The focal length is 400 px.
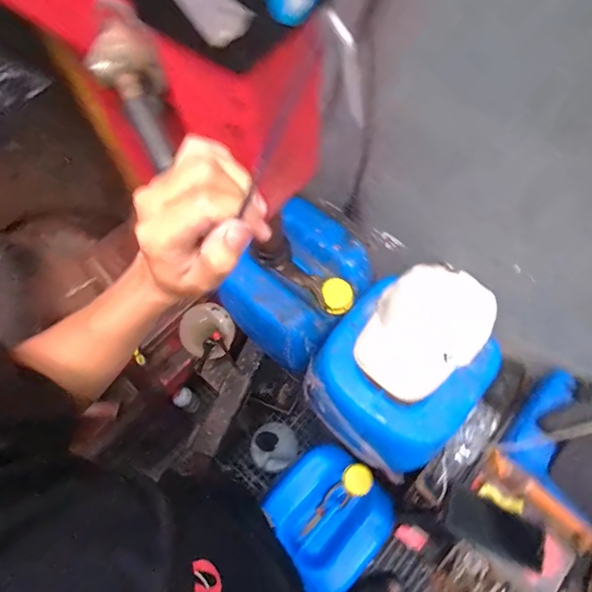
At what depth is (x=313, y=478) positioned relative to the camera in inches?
39.03

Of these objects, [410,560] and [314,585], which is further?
[410,560]

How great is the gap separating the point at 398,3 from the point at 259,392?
121.6 cm

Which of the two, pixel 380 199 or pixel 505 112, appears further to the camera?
pixel 380 199

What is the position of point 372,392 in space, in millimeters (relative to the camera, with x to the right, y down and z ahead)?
(131, 166, 696)

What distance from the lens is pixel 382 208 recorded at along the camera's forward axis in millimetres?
681

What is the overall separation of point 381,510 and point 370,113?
86.5 centimetres

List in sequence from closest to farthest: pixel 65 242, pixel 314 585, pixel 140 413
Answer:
1. pixel 314 585
2. pixel 140 413
3. pixel 65 242

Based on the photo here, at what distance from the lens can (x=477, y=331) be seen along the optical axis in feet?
2.257

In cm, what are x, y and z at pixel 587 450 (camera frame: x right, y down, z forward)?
(44.0, 23.4, 61.0)

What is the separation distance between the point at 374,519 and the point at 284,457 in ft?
1.181

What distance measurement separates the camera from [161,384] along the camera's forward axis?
1140mm

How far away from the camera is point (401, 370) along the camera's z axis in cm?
69.2

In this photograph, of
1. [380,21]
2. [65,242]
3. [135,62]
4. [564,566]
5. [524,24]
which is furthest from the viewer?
[65,242]

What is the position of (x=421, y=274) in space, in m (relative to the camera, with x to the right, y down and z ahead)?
(0.232, -0.039, 0.745)

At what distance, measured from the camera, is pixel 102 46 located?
0.310 meters

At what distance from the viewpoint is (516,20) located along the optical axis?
0.437 m

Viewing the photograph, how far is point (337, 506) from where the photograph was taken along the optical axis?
97.5 cm

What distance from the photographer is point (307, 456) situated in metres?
1.011

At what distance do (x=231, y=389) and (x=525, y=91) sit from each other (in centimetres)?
97.0

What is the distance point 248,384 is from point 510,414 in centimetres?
67.8

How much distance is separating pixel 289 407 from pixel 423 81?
3.704 ft

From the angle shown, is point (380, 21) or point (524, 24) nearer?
point (524, 24)
